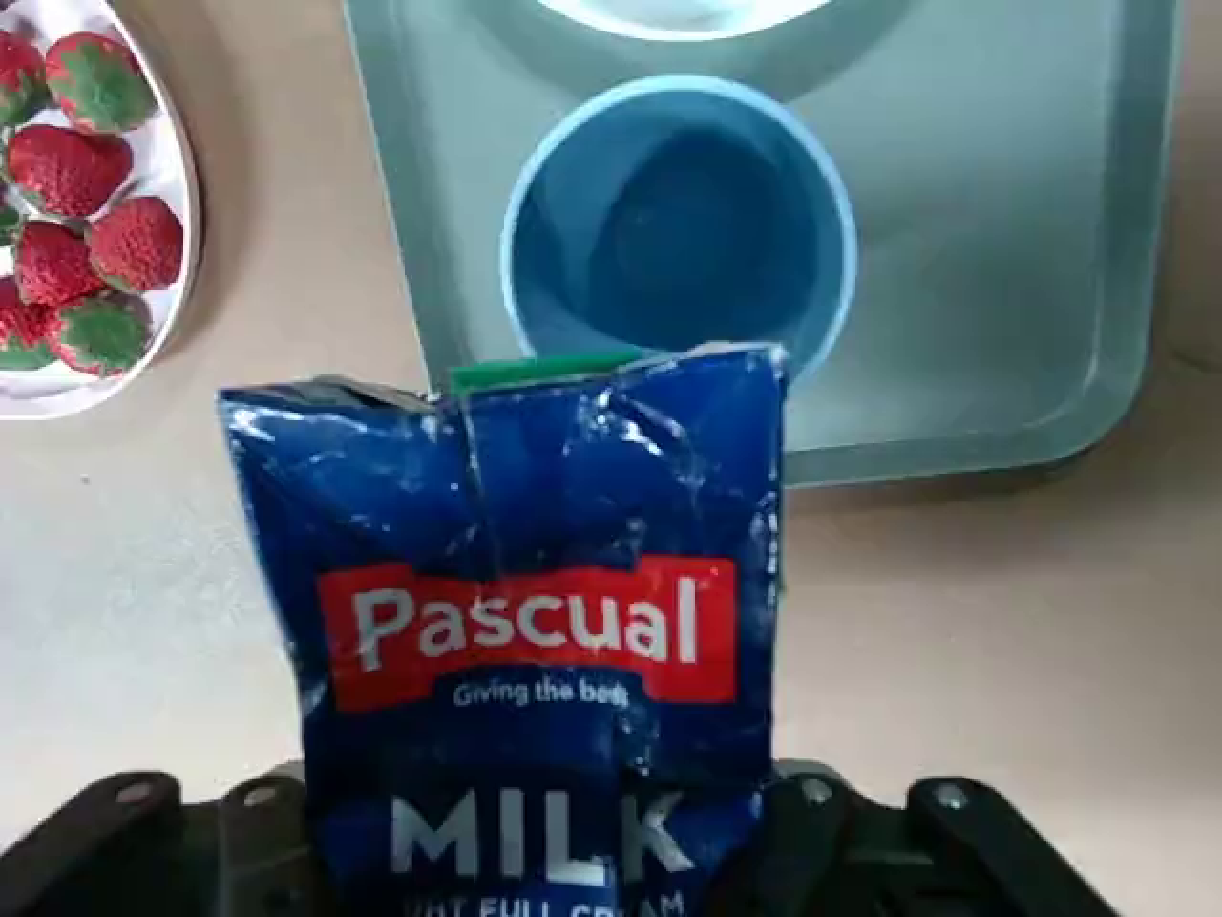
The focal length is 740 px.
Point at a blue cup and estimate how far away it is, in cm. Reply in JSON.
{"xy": [676, 222], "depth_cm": 25.1}
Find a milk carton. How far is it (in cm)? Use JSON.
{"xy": [524, 631], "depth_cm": 8.6}
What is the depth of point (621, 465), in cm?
7.9
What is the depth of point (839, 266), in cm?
16.6
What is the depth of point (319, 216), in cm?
27.9
